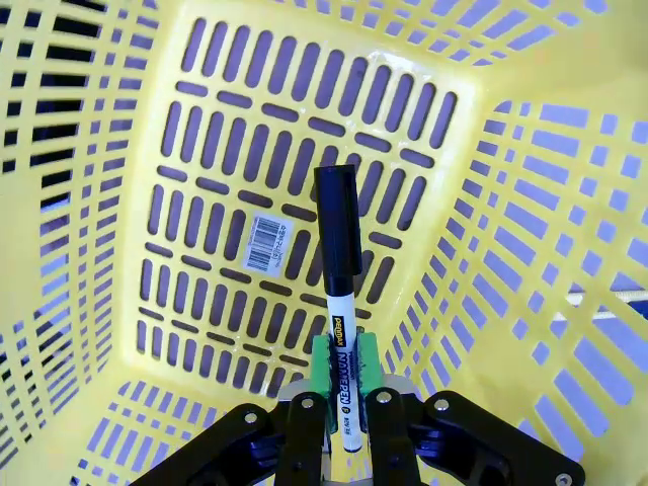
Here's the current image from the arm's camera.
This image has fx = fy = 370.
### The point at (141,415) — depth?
23.0cm.

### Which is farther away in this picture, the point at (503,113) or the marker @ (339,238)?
I'd go with the point at (503,113).

